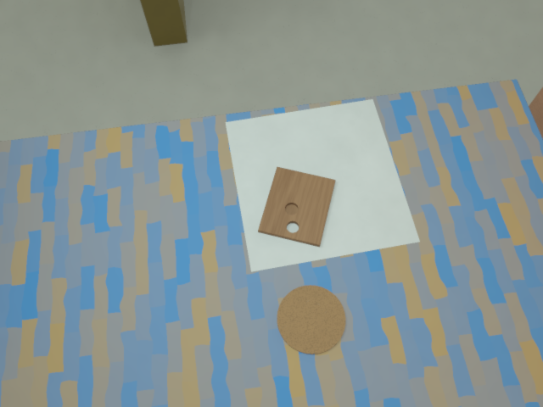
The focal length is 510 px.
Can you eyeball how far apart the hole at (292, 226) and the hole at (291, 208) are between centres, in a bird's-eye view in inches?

Around 1.2 in

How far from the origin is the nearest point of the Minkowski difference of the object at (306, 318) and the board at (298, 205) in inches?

Around 2.5 in

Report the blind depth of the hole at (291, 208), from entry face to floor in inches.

Around 0.3 in

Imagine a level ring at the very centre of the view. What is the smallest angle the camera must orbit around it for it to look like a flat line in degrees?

Around 64 degrees

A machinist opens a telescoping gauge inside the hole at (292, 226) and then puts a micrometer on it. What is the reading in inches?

Around 0.8 in

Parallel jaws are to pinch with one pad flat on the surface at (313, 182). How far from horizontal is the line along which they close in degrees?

Around 90 degrees

